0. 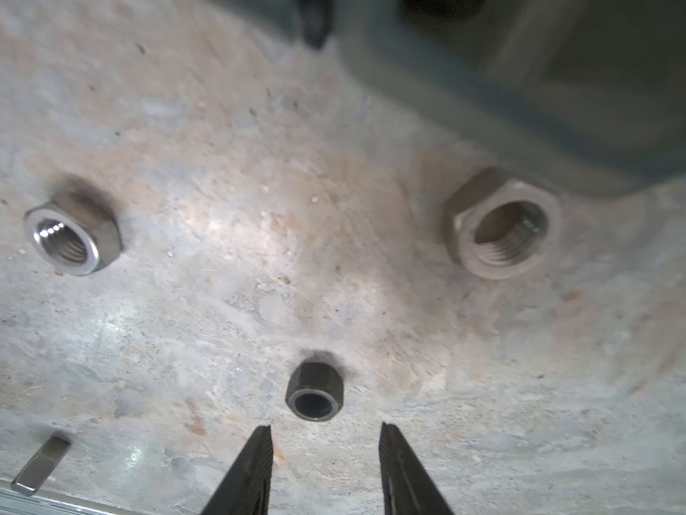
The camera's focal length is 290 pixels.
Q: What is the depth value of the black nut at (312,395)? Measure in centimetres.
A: 11.2 centimetres.
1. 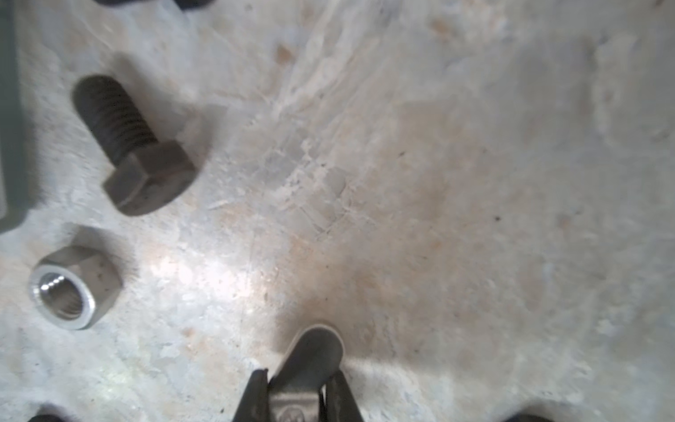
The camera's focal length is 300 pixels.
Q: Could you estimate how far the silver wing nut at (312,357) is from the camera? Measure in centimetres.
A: 8.8 centimetres.
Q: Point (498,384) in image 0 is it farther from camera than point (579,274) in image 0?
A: Yep.
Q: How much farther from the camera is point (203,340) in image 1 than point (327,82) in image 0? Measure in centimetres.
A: 3.4 centimetres.
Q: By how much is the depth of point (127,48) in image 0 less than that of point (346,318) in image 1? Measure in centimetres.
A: 3.3 centimetres.
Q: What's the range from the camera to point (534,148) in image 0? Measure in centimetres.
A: 7.6 centimetres.
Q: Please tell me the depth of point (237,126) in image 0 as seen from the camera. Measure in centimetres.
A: 7.6 centimetres.
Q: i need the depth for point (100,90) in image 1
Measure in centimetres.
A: 7.2 centimetres.
